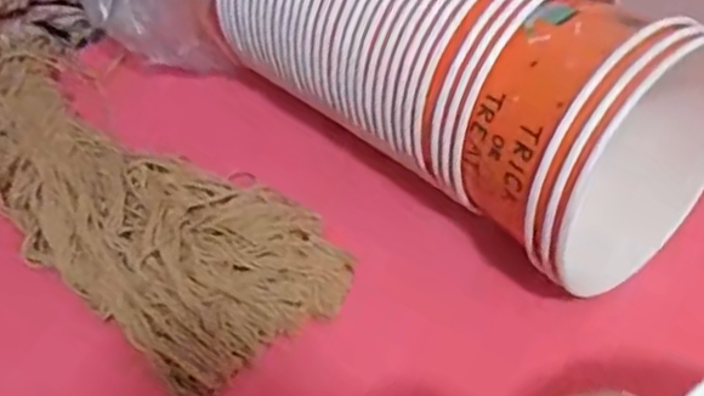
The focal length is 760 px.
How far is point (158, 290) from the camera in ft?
1.374

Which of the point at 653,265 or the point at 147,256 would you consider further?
the point at 653,265

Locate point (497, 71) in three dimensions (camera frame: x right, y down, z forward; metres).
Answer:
(0.081, -0.070, 0.418)

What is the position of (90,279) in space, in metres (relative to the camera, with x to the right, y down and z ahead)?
(-0.152, 0.048, 0.456)

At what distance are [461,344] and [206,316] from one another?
0.515ft

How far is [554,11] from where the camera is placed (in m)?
0.427

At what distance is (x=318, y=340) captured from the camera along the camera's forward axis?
17.31 inches

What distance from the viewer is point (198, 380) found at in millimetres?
414

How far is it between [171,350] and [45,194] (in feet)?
0.472

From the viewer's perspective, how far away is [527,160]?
39.9 centimetres

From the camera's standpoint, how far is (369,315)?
45.7 cm

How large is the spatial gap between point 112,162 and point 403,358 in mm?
222

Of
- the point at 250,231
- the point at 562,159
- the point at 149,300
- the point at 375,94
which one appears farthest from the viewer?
the point at 375,94

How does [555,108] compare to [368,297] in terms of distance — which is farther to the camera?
[368,297]

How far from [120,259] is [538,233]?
0.236 metres

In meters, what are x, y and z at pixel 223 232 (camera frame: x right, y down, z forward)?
(-0.076, 0.021, 0.464)

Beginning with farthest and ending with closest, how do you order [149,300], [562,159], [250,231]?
1. [250,231]
2. [149,300]
3. [562,159]

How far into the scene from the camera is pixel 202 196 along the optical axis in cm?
48.7

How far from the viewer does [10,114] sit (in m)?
0.526

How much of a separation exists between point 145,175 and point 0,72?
6.50 inches

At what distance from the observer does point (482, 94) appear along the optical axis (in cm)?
42.4

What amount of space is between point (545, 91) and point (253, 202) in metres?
0.194

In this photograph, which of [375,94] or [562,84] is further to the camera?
[375,94]
